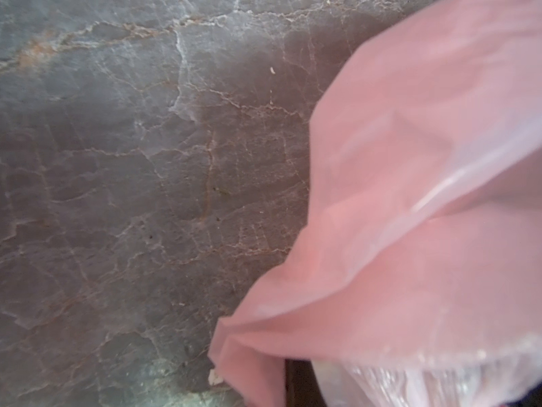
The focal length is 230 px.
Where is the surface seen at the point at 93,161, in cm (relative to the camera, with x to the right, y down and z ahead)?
(-8.2, -1.8, 11.1)

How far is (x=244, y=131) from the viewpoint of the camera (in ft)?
0.393

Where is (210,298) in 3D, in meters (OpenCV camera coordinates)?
(-0.029, 0.043, 0.113)

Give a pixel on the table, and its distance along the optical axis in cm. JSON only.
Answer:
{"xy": [103, 176], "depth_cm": 11.1}

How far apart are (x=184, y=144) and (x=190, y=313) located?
7.6cm

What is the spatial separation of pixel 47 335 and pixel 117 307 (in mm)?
28

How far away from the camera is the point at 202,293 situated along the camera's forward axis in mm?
113

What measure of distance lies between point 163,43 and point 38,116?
0.210ft

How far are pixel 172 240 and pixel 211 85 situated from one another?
0.247 feet

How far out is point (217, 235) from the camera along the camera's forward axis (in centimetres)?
11.5

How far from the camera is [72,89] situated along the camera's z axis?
112 millimetres

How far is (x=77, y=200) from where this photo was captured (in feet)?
0.359

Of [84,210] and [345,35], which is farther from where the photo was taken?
[345,35]

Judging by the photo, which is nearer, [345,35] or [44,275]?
[44,275]

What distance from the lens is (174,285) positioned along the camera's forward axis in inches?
4.39

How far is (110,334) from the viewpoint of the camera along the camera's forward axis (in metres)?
0.107

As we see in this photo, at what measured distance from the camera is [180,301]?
0.111 metres
